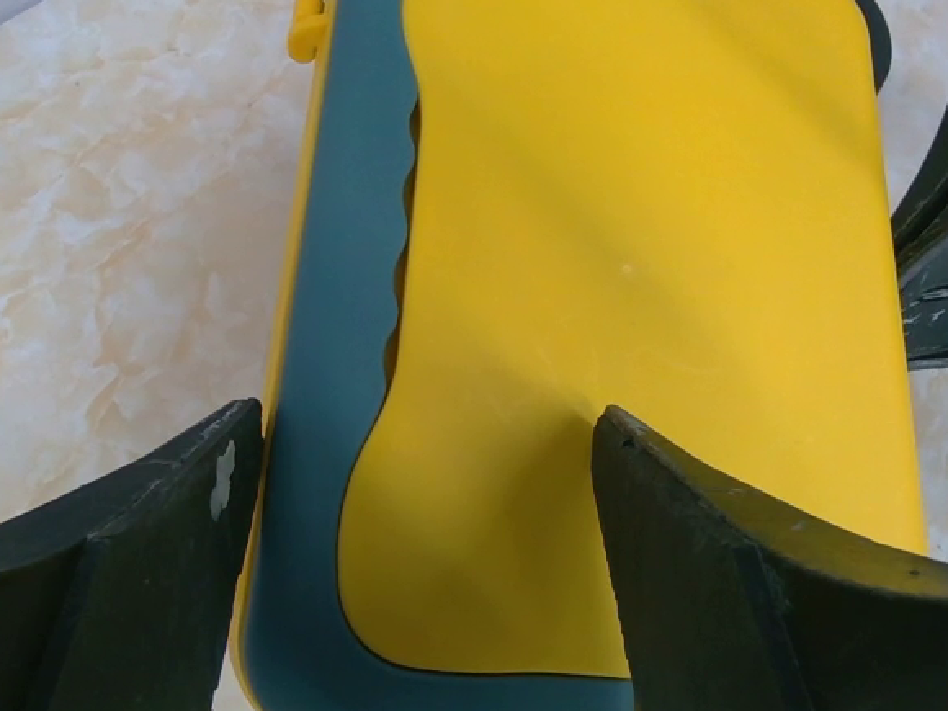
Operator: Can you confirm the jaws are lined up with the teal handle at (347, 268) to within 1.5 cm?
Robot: no
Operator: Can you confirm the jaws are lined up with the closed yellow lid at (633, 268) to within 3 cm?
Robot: no
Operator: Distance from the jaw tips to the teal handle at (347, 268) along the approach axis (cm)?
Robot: ~2.7 cm
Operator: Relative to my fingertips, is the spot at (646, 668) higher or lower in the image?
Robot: lower
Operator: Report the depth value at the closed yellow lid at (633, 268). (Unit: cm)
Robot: ~16.3 cm
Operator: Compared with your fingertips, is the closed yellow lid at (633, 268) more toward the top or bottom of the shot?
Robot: top
